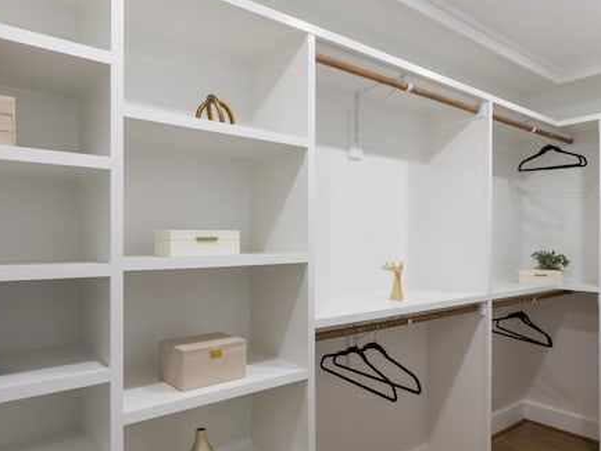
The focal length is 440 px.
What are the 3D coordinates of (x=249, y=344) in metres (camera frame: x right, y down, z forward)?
(-0.22, 0.50, 1.81)

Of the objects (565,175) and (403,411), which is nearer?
(403,411)

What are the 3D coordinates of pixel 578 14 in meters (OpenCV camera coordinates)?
(1.43, -1.09, 2.41)

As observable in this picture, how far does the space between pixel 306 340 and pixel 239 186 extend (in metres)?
0.68

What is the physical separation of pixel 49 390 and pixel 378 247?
1.74 m

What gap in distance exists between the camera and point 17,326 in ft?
4.21

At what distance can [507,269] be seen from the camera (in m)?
3.29

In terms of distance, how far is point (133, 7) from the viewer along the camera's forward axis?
138 centimetres

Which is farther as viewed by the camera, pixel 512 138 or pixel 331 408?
pixel 512 138

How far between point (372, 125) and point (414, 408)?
165 centimetres

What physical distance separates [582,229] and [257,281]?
2.58 metres

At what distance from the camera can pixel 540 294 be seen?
9.33 ft

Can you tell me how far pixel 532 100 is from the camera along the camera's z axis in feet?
11.4

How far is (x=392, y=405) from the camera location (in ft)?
8.12

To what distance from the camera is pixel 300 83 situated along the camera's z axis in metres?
1.61

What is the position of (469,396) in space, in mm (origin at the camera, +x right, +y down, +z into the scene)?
(919, 933, 2433)

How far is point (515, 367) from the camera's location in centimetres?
343

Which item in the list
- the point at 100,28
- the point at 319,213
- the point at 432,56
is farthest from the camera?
the point at 432,56

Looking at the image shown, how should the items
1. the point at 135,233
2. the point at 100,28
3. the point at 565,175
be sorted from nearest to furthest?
the point at 100,28 → the point at 135,233 → the point at 565,175

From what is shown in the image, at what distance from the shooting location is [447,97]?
2.26 metres

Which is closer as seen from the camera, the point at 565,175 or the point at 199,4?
the point at 199,4

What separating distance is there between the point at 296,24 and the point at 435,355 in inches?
77.9

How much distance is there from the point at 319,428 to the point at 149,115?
167 centimetres
